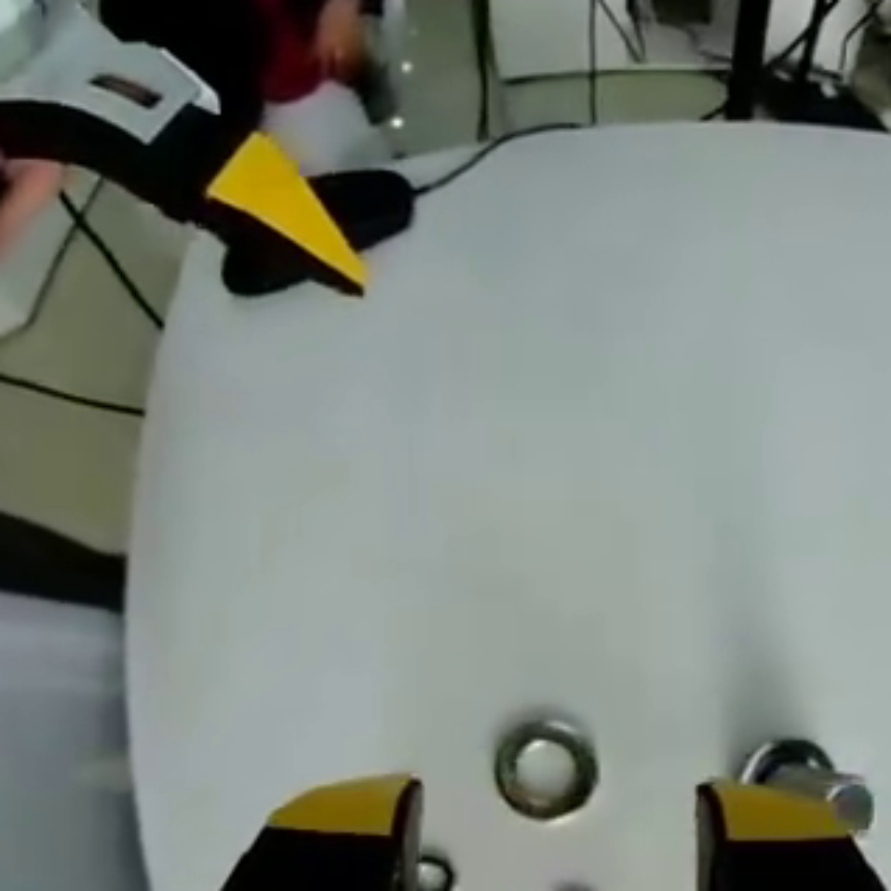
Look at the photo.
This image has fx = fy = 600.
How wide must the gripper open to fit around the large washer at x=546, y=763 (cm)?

Roughly 3.4 cm

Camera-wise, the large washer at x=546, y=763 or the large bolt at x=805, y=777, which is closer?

The large bolt

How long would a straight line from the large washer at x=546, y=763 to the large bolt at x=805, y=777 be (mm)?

Roughly 87 mm

